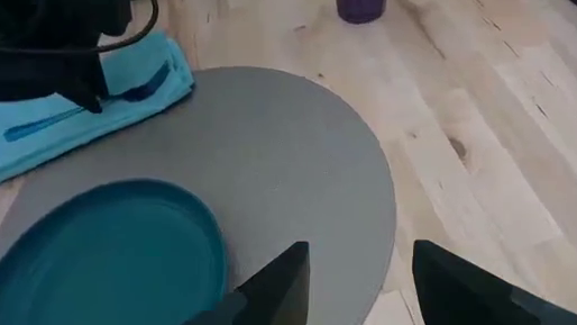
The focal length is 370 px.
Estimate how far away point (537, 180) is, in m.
0.320
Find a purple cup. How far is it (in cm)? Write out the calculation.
Location: (351, 5)
Edges: (337, 5), (384, 5)
Apparent size = 384 - 337 = 47 px
Actual size ~ 5.8 cm
Distance = focal length * actual size / apparent size = 370 * 5.8 / 47 = 45.7 cm
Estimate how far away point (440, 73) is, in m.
0.400
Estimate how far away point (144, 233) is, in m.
0.319
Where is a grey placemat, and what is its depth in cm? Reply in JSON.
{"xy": [264, 144], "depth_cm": 37.1}
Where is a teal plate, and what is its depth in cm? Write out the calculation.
Location: (112, 269)
Edges: (0, 261), (224, 253)
Apparent size = sqrt((224 - 0)**2 + (261 - 253)**2) = 224 px
Actual size ~ 18.4 cm
Distance = focal length * actual size / apparent size = 370 * 18.4 / 224 = 30.4 cm
